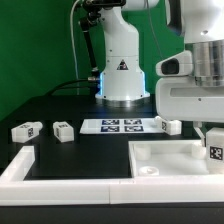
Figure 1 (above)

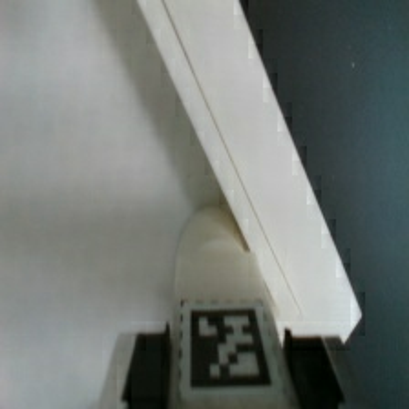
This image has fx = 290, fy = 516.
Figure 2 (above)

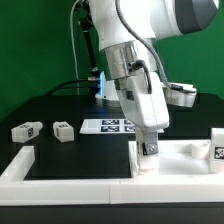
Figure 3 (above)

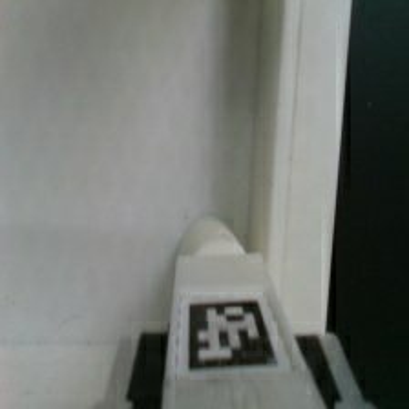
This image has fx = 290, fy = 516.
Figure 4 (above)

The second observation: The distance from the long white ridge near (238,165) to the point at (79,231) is 8 centimeters.
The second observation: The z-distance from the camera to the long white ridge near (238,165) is 11 centimeters.
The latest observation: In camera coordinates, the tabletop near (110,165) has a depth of 13 centimeters.
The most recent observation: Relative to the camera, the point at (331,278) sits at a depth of 15 centimeters.
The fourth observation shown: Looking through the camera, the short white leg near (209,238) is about 12 centimeters away.
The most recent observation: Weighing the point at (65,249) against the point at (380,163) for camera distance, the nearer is the point at (65,249).
